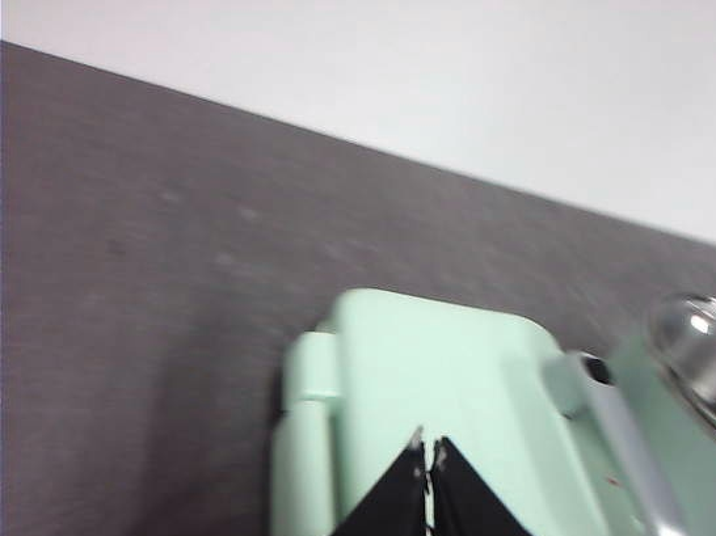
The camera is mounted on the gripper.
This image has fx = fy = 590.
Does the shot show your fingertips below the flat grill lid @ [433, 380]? Yes.
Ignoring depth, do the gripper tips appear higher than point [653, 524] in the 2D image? Yes.
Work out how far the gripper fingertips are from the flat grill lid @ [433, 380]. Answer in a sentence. The Euclidean distance from the gripper fingertips to the flat grill lid @ [433, 380] is 22.2 cm.
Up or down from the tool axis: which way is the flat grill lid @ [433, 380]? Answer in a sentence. In the gripper frame, pointing straight at the flat grill lid @ [433, 380] requires the gripper to move down.
